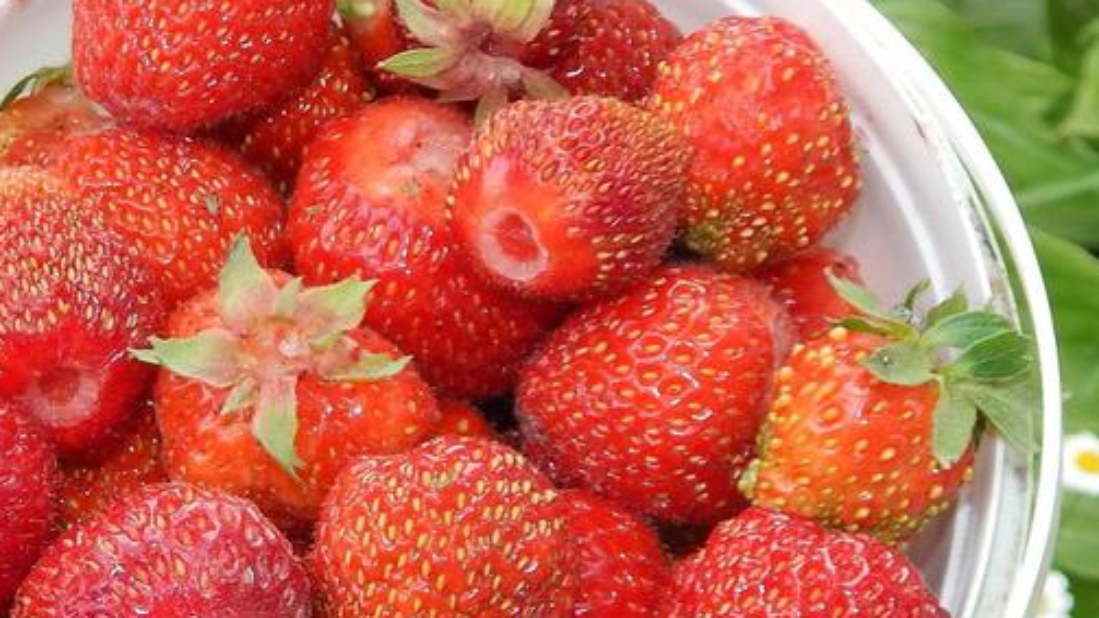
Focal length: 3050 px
With the gripper opened to 2 inches, will the green strawberry calyx at [276, 346] fit between the fingers? (yes/no) yes
Estimate the true distance between the pile of strawberries at [390, 461] and the unripe orange strawberry at [435, 584]. Use inches. About 0.6 inches apart.
Distance of the unripe orange strawberry at [435, 584] from the lens, in inches? 10.7 inches from the camera.
